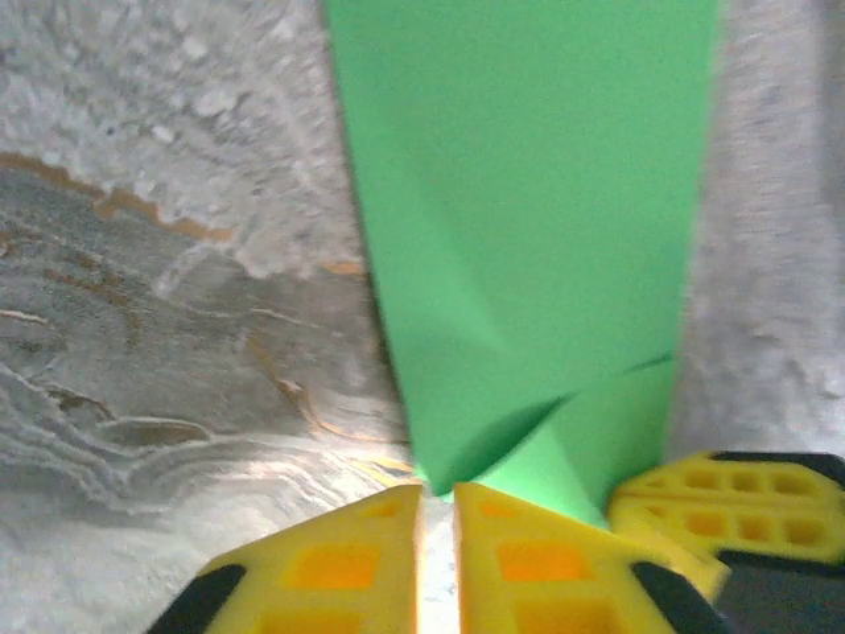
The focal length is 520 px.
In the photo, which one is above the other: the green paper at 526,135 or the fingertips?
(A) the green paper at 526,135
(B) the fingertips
A
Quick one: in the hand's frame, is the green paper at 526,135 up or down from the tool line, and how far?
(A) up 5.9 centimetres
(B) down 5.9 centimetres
A
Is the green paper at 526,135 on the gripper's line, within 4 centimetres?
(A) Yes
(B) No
B
